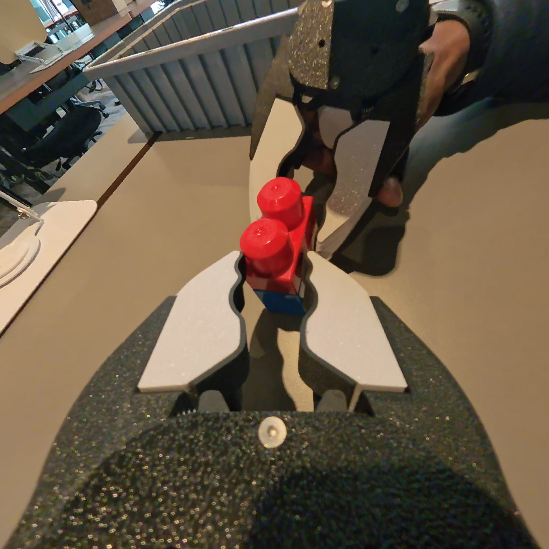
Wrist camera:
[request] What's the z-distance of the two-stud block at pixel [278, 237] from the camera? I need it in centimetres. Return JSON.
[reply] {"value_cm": 11.7}
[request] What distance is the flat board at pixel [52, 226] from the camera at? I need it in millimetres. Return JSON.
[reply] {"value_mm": 335}
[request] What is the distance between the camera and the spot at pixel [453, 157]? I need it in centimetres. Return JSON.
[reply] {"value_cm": 21.0}
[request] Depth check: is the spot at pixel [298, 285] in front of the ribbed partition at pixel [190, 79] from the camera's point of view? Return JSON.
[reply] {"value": true}
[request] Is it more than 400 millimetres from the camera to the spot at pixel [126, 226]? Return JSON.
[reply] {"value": false}
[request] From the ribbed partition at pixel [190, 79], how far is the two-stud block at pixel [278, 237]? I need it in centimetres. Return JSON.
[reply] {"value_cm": 33.1}
